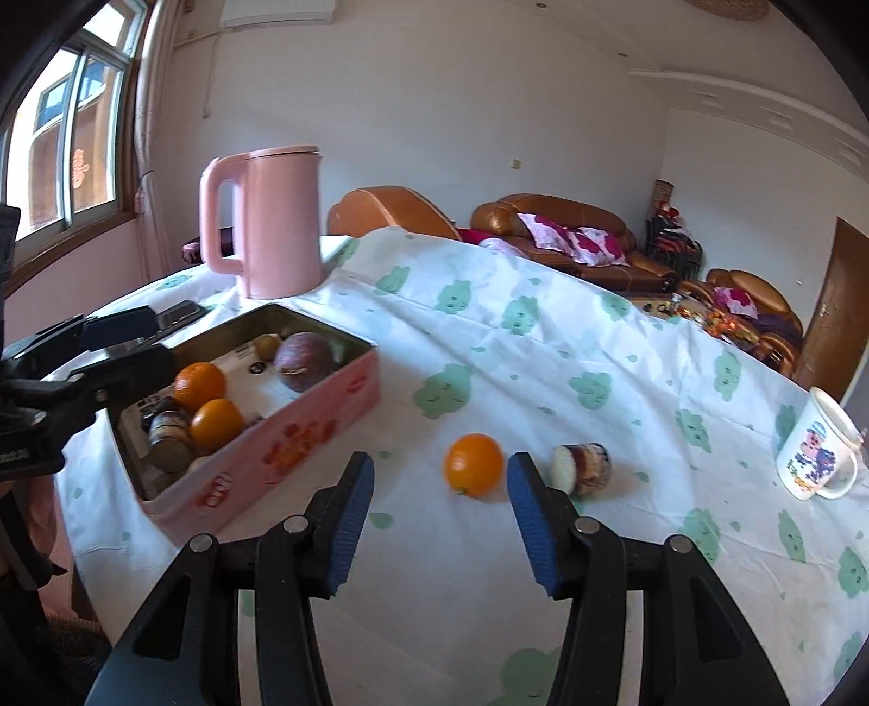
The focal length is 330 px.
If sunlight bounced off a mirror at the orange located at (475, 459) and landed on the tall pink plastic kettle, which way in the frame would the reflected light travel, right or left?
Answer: left
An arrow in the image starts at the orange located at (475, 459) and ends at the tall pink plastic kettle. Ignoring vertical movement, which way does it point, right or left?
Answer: left
